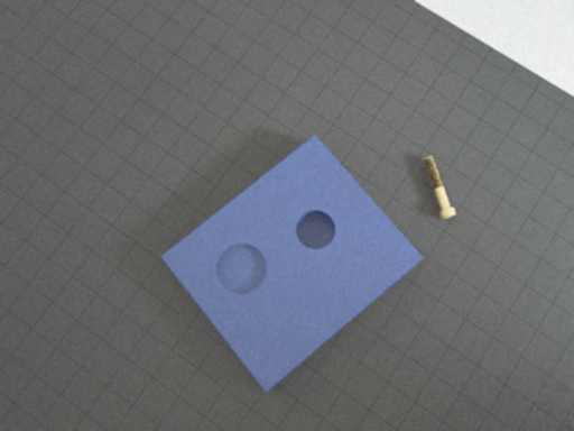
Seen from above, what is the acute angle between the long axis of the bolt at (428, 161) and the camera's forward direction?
15 degrees
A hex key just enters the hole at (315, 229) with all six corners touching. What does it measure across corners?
0.02 m
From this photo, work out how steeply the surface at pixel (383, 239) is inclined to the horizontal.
0 degrees
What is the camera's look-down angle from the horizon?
79 degrees
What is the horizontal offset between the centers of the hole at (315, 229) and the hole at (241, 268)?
0.04 m
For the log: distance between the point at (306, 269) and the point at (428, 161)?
0.09 m
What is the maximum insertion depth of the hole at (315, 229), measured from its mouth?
0.01 m
